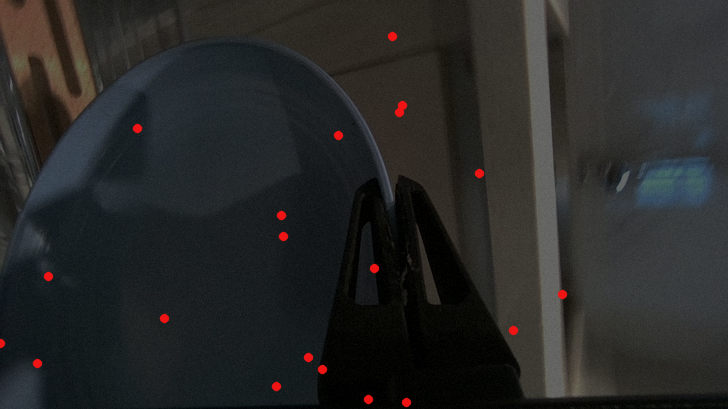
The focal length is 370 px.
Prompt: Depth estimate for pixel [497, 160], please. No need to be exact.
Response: roughly 26cm

